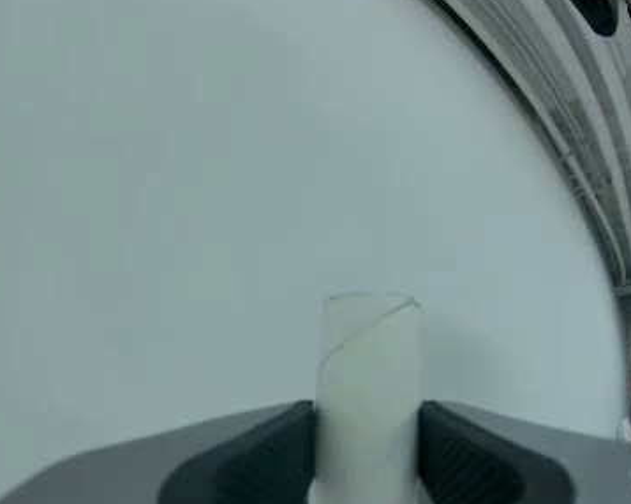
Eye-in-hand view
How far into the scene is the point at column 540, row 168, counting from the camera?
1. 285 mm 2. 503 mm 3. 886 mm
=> 3.
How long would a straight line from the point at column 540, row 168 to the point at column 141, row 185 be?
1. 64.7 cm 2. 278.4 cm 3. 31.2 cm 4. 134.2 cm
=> 4.
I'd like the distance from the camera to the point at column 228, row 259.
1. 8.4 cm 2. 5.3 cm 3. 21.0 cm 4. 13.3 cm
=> 3.
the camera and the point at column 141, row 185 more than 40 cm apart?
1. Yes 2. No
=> 2.
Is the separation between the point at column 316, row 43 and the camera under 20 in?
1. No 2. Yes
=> 2.
